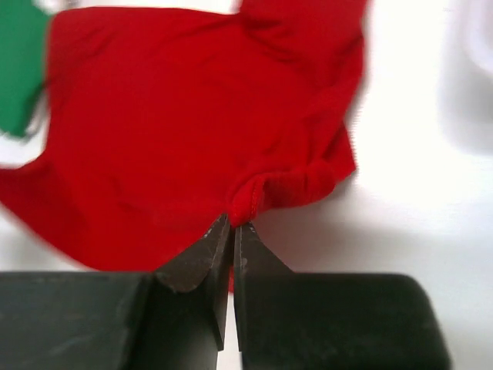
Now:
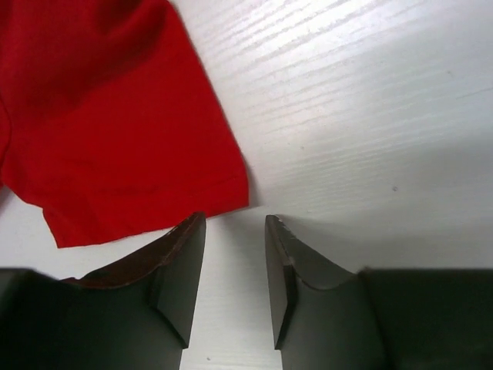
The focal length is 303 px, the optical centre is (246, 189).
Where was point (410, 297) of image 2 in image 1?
on the gripper
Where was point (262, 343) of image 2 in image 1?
out of view
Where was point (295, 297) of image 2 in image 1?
on the gripper
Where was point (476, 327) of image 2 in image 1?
on the gripper
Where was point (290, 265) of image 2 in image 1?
on the gripper
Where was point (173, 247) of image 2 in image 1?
on the gripper
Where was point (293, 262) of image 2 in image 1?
on the gripper
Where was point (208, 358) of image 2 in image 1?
out of view
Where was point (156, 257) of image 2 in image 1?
on the gripper
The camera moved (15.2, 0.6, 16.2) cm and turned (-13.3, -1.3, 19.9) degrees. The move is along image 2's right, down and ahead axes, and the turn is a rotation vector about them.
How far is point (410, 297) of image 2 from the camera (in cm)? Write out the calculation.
In image 1: it moves with the camera, so can't triangulate
Depth by eye ~ 3.3 cm
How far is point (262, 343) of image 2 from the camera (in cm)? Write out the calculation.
In image 1: out of view, so can't triangulate
Depth by eye ~ 17.8 cm
